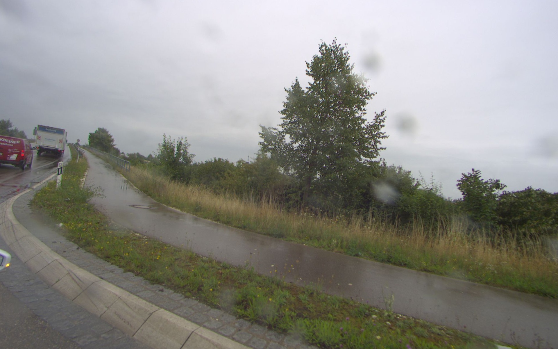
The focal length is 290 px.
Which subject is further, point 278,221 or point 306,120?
point 306,120

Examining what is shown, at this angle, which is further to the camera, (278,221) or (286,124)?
(286,124)

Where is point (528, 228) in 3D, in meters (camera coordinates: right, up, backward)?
(7.66, -1.38, -8.86)

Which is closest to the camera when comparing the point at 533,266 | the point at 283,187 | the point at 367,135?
the point at 533,266

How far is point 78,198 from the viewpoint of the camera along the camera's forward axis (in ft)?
26.1

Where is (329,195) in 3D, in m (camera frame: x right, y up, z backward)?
(2.15, -0.54, -12.67)

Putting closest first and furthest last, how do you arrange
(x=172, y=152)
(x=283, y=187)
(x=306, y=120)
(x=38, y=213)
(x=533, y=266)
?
1. (x=533, y=266)
2. (x=38, y=213)
3. (x=306, y=120)
4. (x=283, y=187)
5. (x=172, y=152)

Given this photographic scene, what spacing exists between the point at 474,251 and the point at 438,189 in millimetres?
4250

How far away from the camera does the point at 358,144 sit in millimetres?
10881

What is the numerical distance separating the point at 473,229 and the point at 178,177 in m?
18.9

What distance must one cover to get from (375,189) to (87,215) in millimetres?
11966

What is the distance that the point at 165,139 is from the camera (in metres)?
22.9

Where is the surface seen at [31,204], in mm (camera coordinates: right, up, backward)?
(-6459, -541, -7459)

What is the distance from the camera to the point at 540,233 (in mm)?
8674

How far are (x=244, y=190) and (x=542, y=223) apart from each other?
12458 millimetres

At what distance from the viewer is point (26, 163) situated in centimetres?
1835

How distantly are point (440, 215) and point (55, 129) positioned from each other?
4085 centimetres

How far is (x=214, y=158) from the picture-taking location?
19.5 metres

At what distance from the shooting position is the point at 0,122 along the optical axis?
70.5 meters

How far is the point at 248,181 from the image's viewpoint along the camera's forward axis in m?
15.6

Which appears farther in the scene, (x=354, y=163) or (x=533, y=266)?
(x=354, y=163)

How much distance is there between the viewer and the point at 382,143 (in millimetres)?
10279

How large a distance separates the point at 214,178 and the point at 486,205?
568 inches
